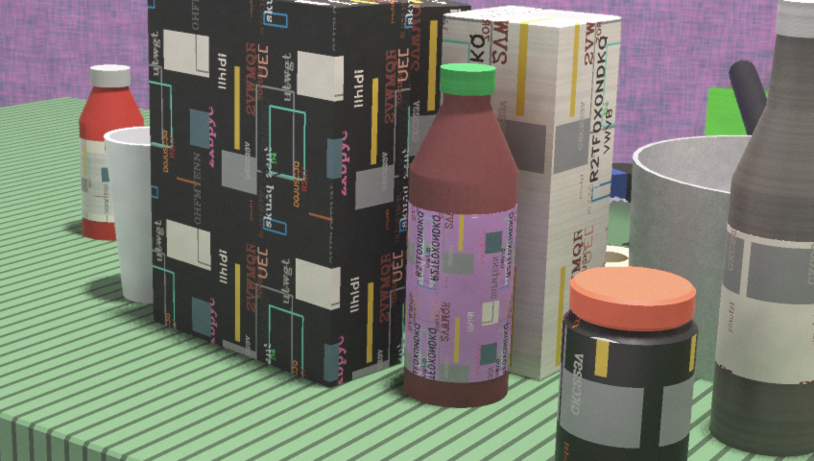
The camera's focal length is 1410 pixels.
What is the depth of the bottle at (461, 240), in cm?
77.7
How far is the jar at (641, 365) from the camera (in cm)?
65.7
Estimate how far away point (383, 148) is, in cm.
79.7
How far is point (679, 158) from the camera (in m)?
0.955
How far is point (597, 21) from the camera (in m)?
0.804
